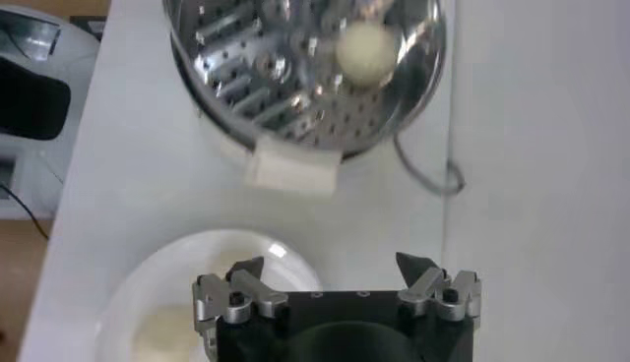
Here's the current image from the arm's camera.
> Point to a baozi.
(365,47)
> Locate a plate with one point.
(188,261)
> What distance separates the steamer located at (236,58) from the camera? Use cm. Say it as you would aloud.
Thirty-six centimetres.
